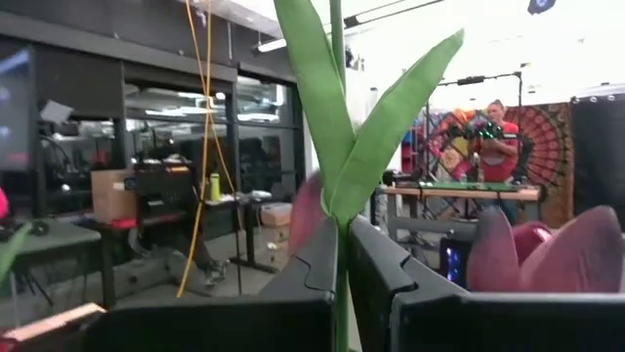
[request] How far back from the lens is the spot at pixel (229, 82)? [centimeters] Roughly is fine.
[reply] Depth: 425 centimeters.
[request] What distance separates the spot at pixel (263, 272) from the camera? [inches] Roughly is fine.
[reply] 129 inches.
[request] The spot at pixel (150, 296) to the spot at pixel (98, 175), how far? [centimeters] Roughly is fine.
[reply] 122 centimeters
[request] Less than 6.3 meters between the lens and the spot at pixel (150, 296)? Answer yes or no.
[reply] yes
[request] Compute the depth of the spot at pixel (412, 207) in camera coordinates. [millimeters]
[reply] 3162 millimeters.
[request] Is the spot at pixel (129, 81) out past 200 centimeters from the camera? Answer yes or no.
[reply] yes
